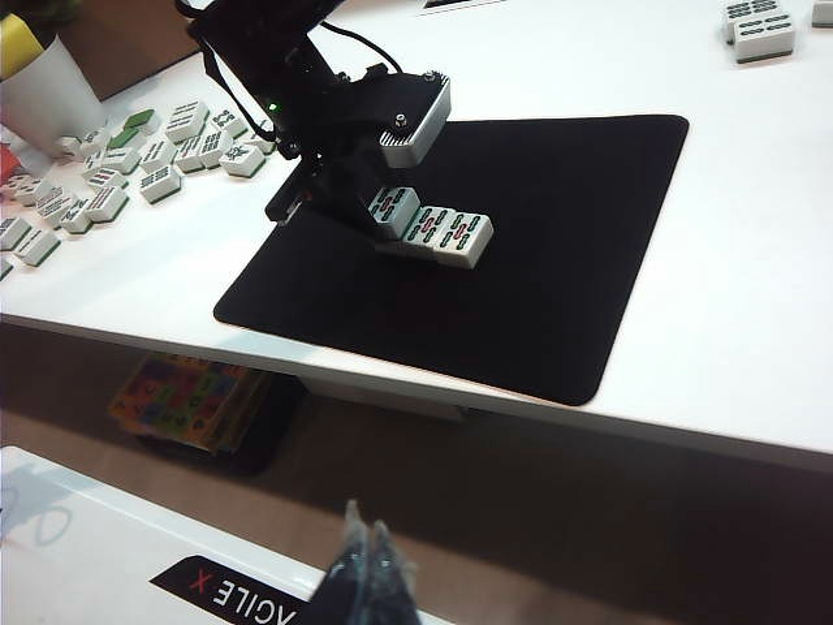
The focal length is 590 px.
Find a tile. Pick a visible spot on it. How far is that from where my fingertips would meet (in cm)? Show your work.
Where the fingertips would meet: at (368, 541), depth ≈ 9.6 cm
Tile: at (392, 208), depth ≈ 48.8 cm
Forward = object depth − fingertip depth = 48.8 − 9.6 = 39.2 cm
Right of the fingertips ≈ -1.7 cm
Down from the fingertips ≈ -12.1 cm
Distance = √(forward² + right² + down²) = √(39.2² + (-1.7)² + (-12.1)²) = 41.1 cm
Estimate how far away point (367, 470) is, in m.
1.237
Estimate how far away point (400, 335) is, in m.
0.461
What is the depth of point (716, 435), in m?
0.334
